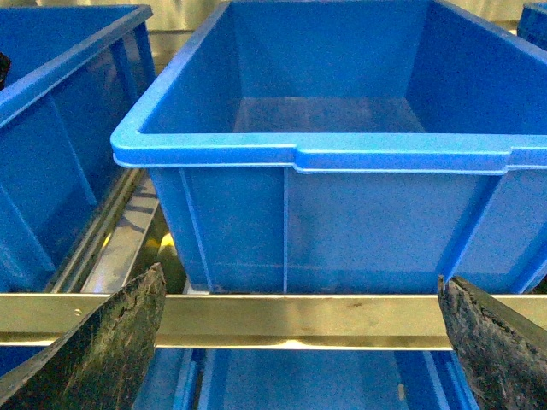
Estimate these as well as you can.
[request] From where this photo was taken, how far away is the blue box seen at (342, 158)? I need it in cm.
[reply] 18.6 cm
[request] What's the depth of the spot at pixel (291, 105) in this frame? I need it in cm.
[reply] 62.7 cm
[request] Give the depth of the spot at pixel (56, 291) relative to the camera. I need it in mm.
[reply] 318 mm
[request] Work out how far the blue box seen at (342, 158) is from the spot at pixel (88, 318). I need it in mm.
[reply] 145 mm
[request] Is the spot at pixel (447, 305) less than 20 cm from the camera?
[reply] yep
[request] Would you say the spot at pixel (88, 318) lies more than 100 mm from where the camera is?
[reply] nope
